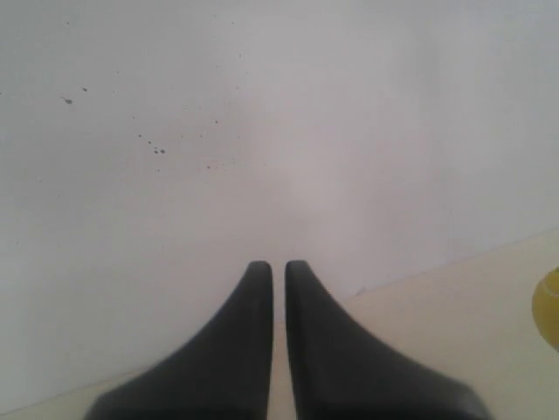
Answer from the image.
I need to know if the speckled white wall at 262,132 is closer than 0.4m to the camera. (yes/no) No.
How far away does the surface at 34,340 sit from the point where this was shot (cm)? 58.5cm.
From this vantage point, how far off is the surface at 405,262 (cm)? 78.4cm.
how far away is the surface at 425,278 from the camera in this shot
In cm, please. 79.1cm.
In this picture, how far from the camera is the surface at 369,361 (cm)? 6.6cm.
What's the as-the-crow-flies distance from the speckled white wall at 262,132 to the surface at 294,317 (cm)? 57.8cm.
